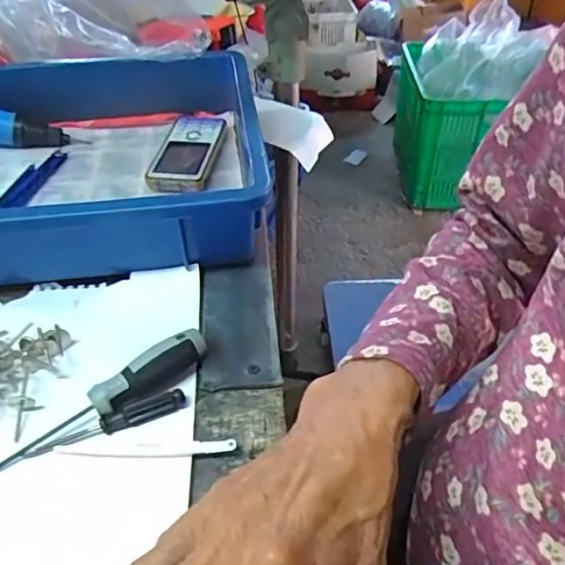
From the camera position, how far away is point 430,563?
0.250 meters

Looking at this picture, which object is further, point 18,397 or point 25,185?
point 25,185

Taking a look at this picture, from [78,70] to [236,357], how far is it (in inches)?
16.07

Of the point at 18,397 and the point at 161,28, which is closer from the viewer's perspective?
the point at 18,397

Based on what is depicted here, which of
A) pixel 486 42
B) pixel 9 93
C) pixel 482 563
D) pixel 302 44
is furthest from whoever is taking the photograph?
pixel 486 42

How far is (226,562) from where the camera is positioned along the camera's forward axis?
19.2 cm

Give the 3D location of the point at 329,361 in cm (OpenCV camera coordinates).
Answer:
(10.9, 18.2, 123.6)

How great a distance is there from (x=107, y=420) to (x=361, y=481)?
0.170 m

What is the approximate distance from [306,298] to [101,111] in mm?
917

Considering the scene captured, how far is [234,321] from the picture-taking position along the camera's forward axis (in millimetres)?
379

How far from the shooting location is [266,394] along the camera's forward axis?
336mm

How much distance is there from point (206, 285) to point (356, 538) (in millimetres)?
249

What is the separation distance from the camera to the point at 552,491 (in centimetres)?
20.0

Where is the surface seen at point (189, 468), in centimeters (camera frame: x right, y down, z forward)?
(-5.2, 10.4, 29.8)

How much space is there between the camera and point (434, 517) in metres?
0.249

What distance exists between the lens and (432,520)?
250 mm

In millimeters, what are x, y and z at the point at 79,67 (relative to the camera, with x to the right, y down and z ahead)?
(-219, -231, 575)

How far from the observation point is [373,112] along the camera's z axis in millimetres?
2529

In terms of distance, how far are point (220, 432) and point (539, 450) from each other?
0.571 ft

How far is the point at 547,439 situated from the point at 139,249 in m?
0.305

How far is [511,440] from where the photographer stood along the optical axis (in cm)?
21.9

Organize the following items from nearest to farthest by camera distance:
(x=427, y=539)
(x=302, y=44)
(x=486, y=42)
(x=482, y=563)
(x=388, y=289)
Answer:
1. (x=482, y=563)
2. (x=427, y=539)
3. (x=302, y=44)
4. (x=388, y=289)
5. (x=486, y=42)

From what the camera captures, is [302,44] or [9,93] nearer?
[9,93]
